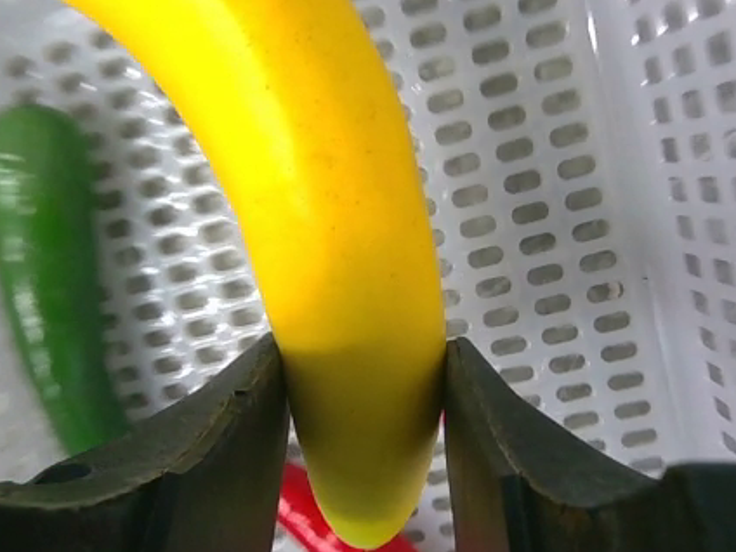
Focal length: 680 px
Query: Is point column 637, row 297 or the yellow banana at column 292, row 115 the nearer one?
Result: The yellow banana at column 292, row 115.
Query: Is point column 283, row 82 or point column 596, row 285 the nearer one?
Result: Point column 283, row 82.
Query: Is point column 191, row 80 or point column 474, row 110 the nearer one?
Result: Point column 191, row 80.
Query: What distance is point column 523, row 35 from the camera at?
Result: Approximately 18.9 cm.
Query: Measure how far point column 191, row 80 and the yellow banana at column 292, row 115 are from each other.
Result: Approximately 1.8 cm.
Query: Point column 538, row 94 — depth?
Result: Approximately 19.1 cm.
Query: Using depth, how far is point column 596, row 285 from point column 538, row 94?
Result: Approximately 5.8 cm.
